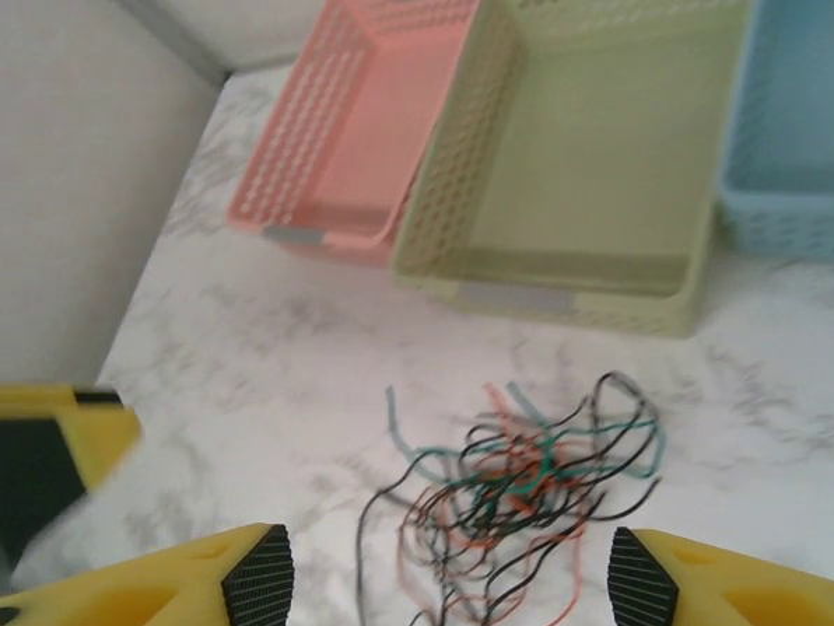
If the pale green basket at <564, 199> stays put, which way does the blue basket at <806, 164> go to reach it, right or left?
Left.
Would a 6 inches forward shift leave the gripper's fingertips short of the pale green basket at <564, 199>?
Yes.
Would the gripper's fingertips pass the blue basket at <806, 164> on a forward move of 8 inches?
No.
